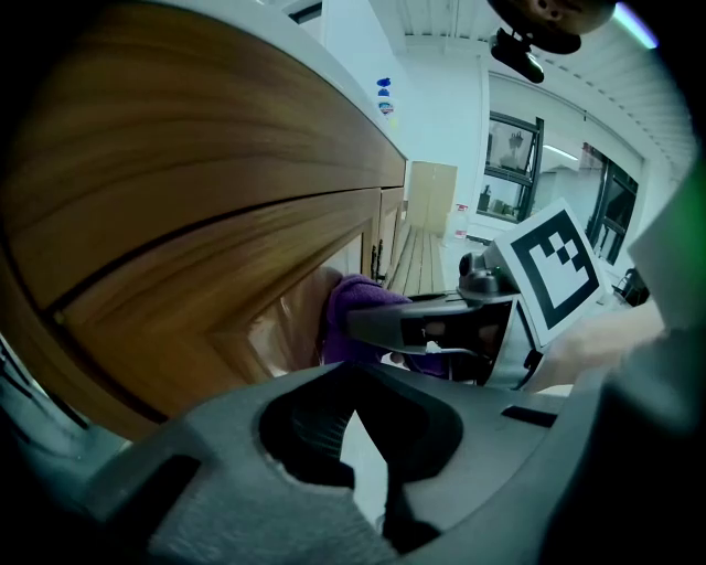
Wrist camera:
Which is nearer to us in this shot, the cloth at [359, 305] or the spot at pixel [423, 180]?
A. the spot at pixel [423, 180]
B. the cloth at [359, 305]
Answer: B
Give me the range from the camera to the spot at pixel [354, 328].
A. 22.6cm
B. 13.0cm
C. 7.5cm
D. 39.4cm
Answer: B
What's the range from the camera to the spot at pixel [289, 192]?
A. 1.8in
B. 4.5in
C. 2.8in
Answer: C
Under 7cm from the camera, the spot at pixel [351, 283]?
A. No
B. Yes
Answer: A
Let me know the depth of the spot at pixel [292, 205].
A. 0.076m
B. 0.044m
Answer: A
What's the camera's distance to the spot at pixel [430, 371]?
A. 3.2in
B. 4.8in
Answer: B
